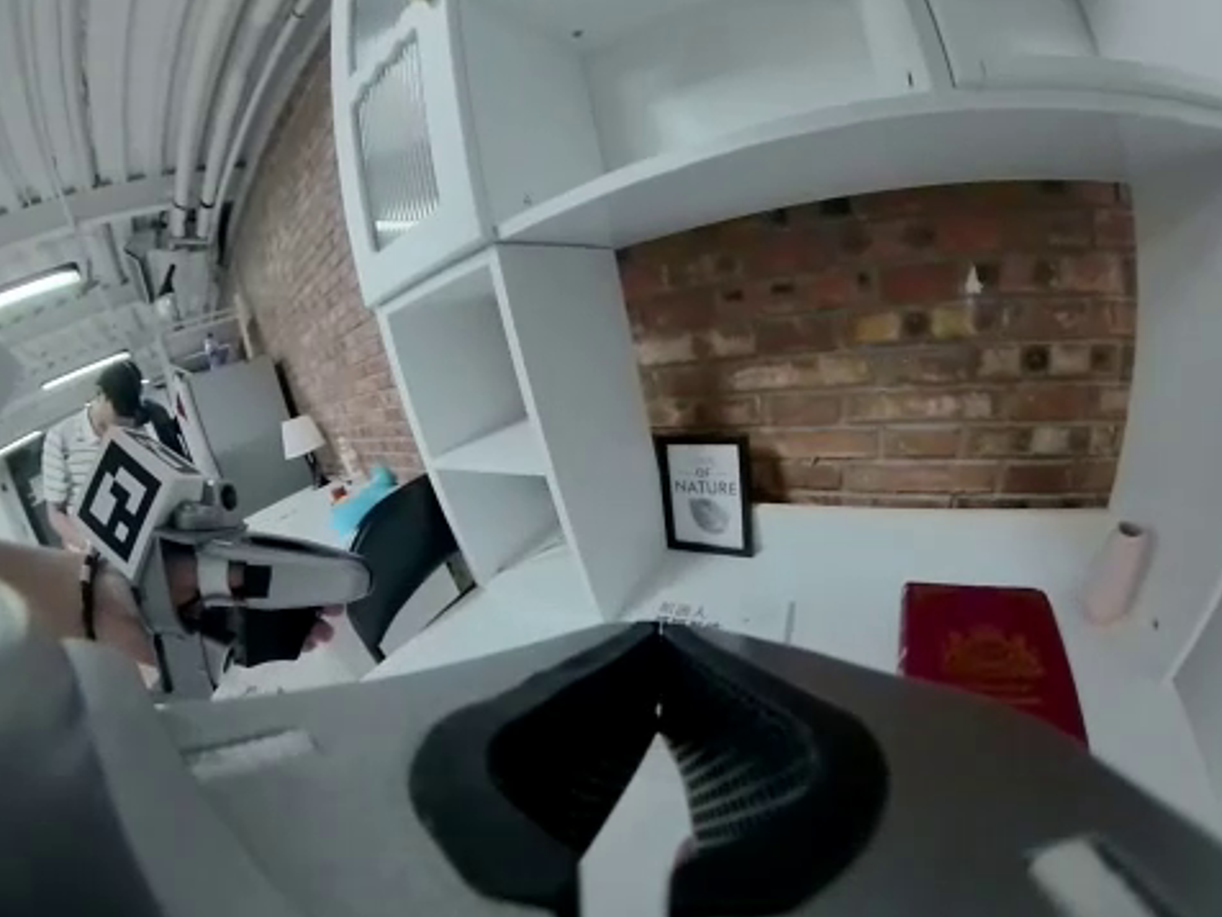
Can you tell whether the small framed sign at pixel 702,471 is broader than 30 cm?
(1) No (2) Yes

1

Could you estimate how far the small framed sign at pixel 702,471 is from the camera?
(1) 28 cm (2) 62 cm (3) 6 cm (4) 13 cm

2

